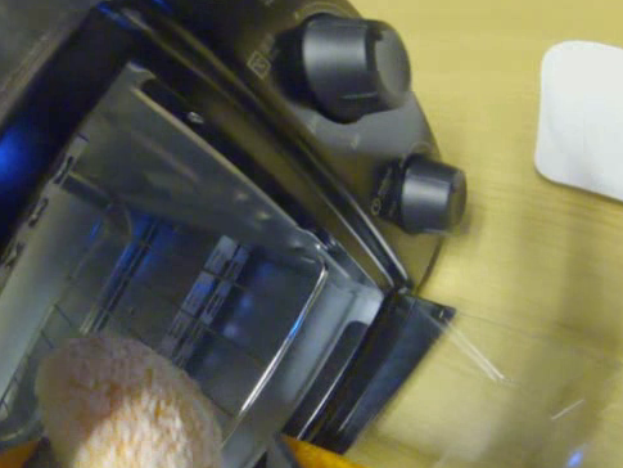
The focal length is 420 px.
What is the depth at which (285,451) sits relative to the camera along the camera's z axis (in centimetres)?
12.4

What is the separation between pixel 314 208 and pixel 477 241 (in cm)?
12.4

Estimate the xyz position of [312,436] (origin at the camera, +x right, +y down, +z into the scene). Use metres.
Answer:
(0.007, 0.098, 0.164)

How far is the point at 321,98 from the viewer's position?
0.109 metres

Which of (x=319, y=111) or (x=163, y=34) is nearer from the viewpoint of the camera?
(x=163, y=34)

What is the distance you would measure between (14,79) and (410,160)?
134 mm

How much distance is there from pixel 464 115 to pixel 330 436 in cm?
23.3

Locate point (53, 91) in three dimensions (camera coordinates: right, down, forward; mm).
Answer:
(-46, -34, 66)

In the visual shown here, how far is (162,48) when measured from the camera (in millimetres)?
79

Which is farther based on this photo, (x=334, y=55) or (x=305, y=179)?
(x=305, y=179)

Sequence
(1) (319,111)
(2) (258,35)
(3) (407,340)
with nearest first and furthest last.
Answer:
(2) (258,35)
(1) (319,111)
(3) (407,340)

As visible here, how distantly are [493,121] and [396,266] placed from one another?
0.496ft

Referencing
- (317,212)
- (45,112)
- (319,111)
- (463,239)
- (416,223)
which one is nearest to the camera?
(45,112)

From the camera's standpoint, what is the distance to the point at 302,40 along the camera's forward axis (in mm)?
101

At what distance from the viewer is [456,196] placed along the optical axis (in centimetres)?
16.1

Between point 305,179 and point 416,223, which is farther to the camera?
point 416,223

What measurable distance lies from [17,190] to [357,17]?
0.385 ft

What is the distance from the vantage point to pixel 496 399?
169 mm

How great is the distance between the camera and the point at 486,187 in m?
0.230

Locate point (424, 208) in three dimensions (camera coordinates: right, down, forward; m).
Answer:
(0.045, -0.012, 0.160)

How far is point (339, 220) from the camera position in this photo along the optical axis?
142 mm

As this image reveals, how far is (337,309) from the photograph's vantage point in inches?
7.45

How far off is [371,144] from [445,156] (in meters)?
0.138
